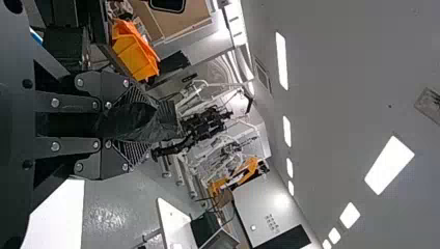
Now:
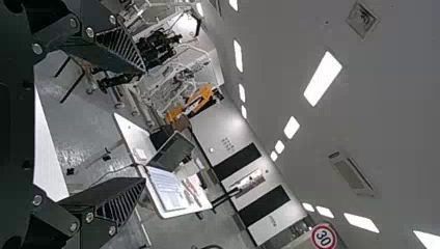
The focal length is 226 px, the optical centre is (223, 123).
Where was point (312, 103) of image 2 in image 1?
[377, 190]
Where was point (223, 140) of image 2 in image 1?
[267, 217]
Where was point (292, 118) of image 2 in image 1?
[350, 205]
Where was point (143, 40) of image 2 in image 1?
[197, 116]
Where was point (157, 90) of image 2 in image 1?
[204, 160]
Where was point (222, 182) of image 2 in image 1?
out of view
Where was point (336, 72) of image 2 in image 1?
[407, 159]
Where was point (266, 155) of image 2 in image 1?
[316, 242]
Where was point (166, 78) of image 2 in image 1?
[214, 148]
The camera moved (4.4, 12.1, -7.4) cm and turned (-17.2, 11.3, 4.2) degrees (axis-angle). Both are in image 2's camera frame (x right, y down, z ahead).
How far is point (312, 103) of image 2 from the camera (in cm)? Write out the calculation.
In image 1: (377, 190)
Lens distortion: small
Corrected for the turn = (377, 190) rotated by (17.2, -11.3, -4.2) degrees = (316, 109)
Parallax in y = 109 - 103 = 6 px, too small to triangulate
Estimated depth ~ 362.4 cm
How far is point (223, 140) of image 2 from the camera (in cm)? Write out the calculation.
In image 1: (267, 217)
Lens distortion: small
Corrected for the turn = (267, 217) rotated by (17.2, -11.3, -4.2) degrees = (224, 142)
Parallax in y = 142 - 140 = 2 px, too small to triangulate
Estimated depth ~ 834.1 cm
